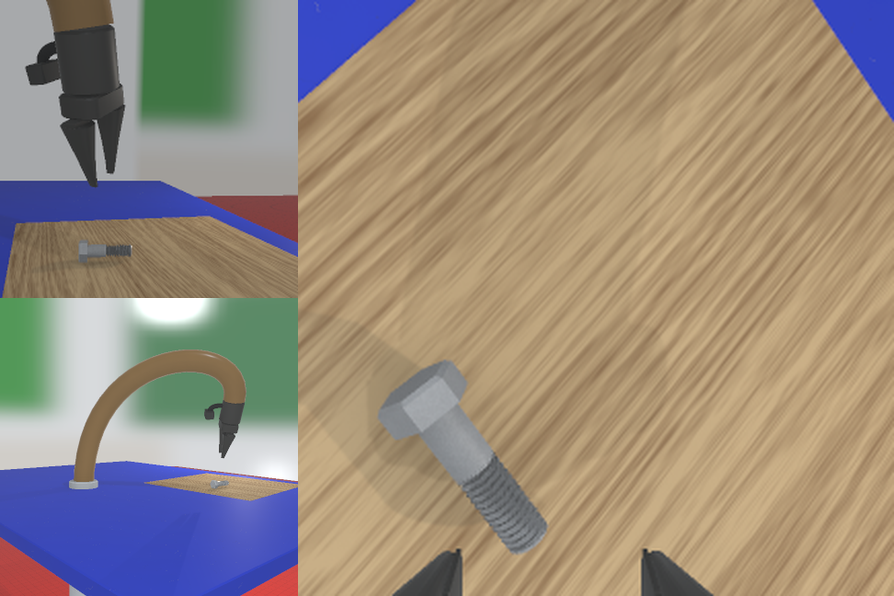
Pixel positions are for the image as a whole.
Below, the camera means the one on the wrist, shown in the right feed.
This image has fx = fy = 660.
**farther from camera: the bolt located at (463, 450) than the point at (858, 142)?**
no

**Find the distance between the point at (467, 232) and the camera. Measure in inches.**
8.8 in

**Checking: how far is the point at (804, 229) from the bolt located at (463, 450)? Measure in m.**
0.173 m

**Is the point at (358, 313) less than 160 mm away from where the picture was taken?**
no

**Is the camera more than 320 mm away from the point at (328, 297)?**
no

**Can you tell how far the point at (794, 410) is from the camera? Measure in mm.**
283 mm

